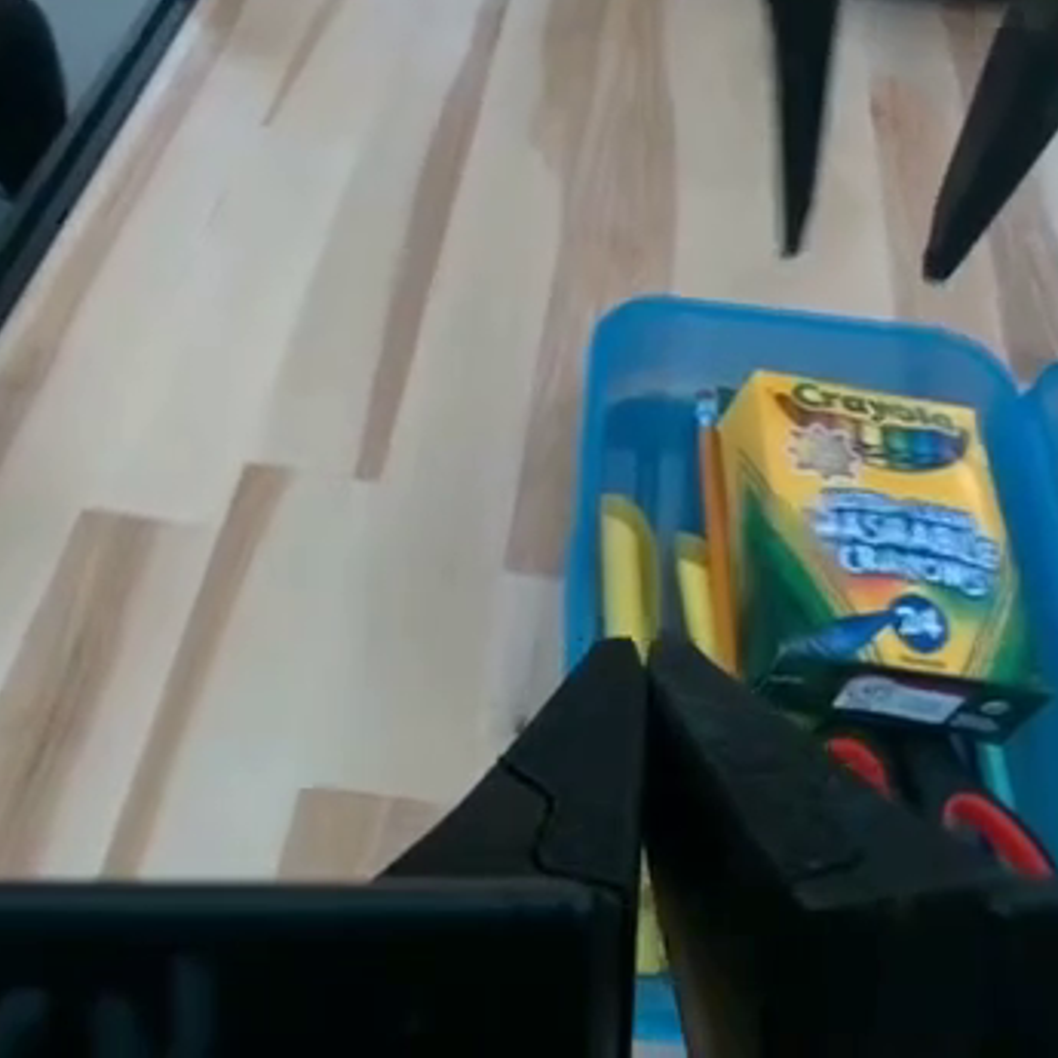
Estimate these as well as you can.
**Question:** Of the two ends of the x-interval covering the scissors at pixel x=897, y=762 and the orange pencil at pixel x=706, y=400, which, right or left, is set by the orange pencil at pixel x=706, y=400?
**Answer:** left

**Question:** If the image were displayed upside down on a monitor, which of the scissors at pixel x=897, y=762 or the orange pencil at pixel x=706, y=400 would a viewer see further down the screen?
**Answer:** the orange pencil

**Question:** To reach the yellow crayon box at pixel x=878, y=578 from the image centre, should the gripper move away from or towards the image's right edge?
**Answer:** towards

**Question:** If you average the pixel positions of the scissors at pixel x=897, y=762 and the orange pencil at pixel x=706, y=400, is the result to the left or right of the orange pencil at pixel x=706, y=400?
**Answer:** right

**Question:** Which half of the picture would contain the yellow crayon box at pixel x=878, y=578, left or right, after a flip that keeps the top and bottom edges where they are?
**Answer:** left

